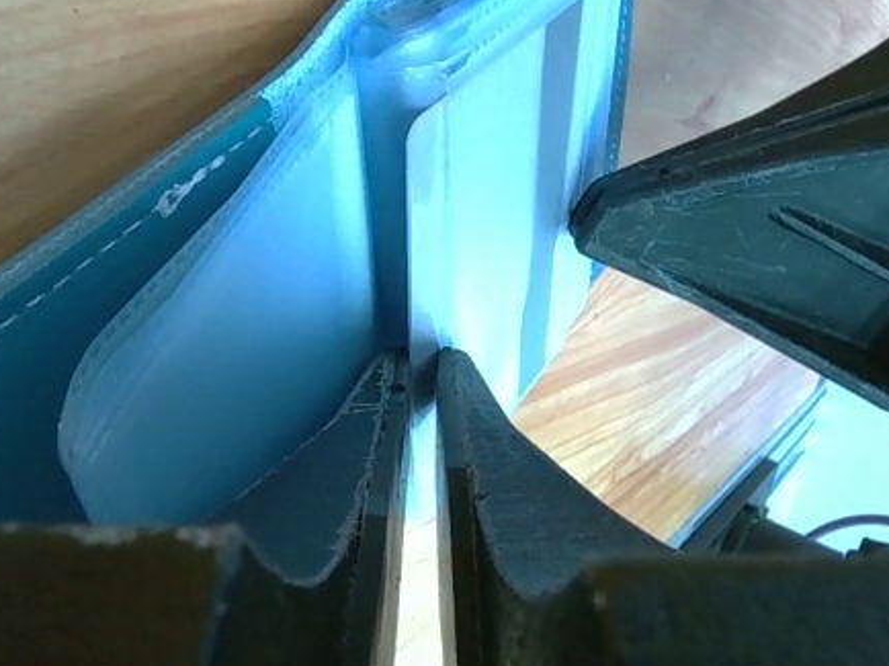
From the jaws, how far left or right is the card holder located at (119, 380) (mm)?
Just about 34 millimeters to the left.

